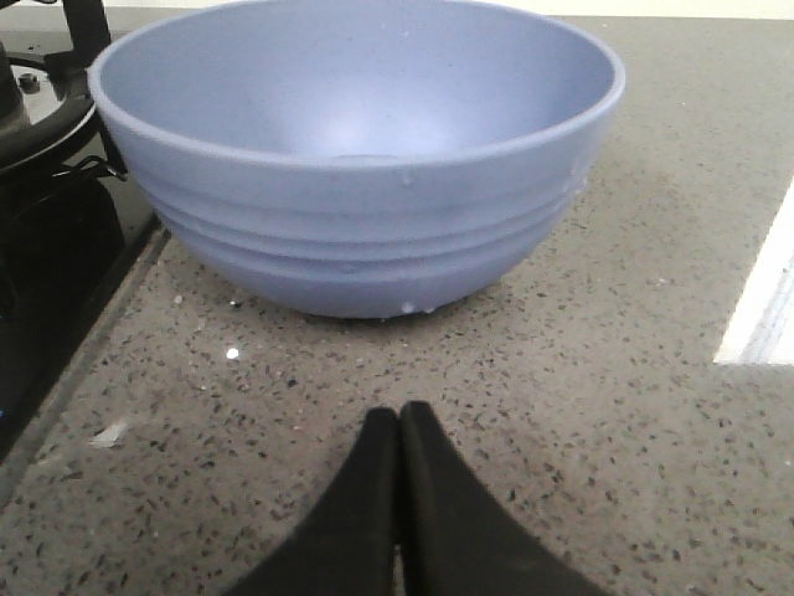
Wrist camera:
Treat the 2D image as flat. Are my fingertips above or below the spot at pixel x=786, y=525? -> Above.
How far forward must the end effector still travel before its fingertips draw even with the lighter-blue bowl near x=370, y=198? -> 2.4 centimetres.
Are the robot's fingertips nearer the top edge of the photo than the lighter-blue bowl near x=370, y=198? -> No.
